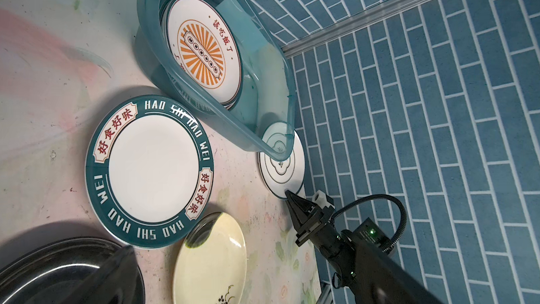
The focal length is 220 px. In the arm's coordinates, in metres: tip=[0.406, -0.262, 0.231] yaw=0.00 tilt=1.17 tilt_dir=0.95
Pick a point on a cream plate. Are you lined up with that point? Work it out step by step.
Cream plate: at (212, 255)
Going straight down, the gripper lands at: (54, 236)
Error right in the image ≈ 0.212 m
Error up in the image ≈ -0.036 m
Image right, in the arm's axes = (cos(yaw), sin(yaw)) = (cos(0.00), sin(0.00)) = (1.000, 0.000)
Image up, in the arm's axes = (-sin(yaw), cos(yaw)) = (0.000, 1.000)
Move = error right · image right + error up · image up = 0.212 · (1.000, 0.000) + (-0.036) · (0.000, 1.000) = (0.212, -0.036) m
Target = tip + move = (0.406, -0.262) + (0.212, -0.036) = (0.618, -0.298) m
Length of the move = √(0.212² + (-0.036)²) = 0.215 m
Lined up (within 0.02 m)? 0.215 ≥ 0.02, so no
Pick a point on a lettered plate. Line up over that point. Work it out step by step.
Lettered plate: at (150, 160)
Going straight down, the gripper lands at: (54, 236)
Error right in the image ≈ 0.084 m
Error up in the image ≈ 0.082 m
Image right, in the arm's axes = (cos(yaw), sin(yaw)) = (cos(0.00), sin(0.00)) = (1.000, 0.000)
Image up, in the arm's axes = (-sin(yaw), cos(yaw)) = (0.000, 1.000)
Move = error right · image right + error up · image up = 0.084 · (1.000, 0.000) + 0.082 · (0.000, 1.000) = (0.084, 0.082) m
Target = tip + move = (0.406, -0.262) + (0.084, 0.082) = (0.490, -0.180) m
Length of the move = √(0.084² + 0.082²) = 0.117 m
Lined up to begin with (within 0.02 m)? 0.117 ≥ 0.02, so no
